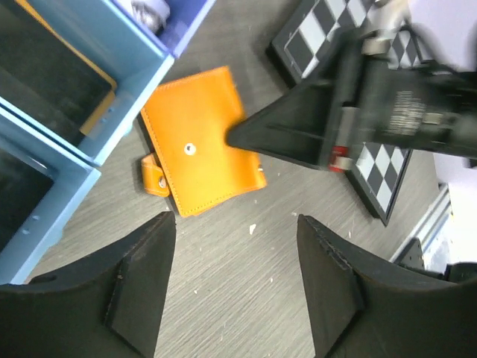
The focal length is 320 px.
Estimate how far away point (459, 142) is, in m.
0.22
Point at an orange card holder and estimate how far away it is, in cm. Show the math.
Location: (193, 108)
Endpoints: (173, 81), (213, 206)
Span in the image = sqrt((213 - 173)**2 + (206 - 81)**2) = 131 px
Physical span ~ 10.3 cm
Distance from the camera = focal length * physical span / span in the image = 320 * 10.3 / 131 = 25.2 cm
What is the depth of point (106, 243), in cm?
22.9
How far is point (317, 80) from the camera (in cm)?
22.2
